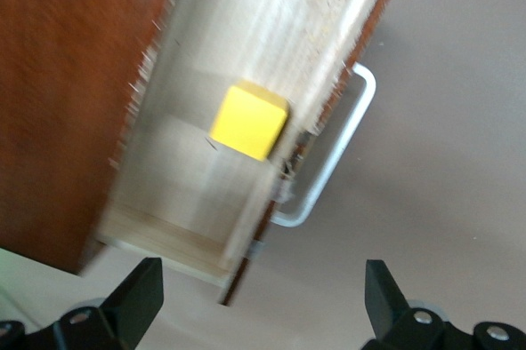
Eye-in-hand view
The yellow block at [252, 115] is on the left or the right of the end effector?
Left
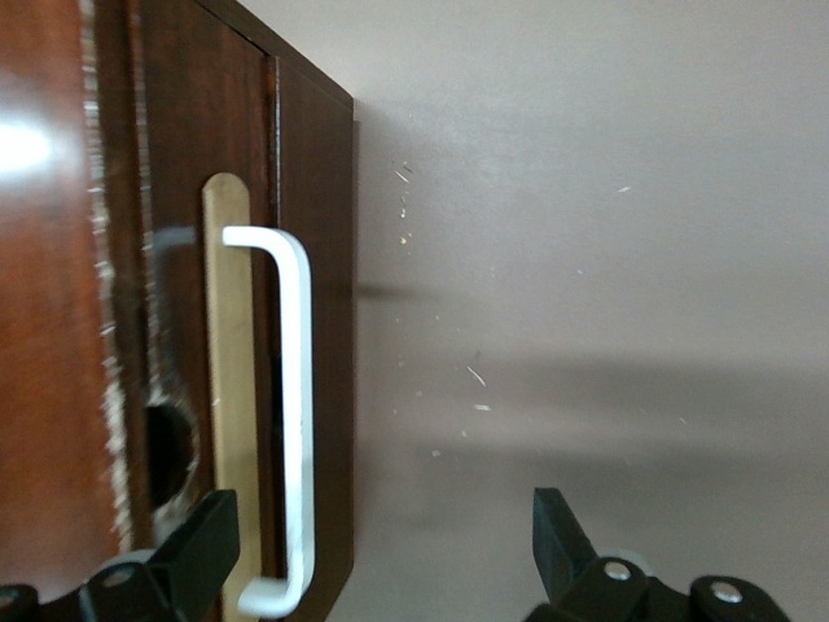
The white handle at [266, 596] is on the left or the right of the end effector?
Left
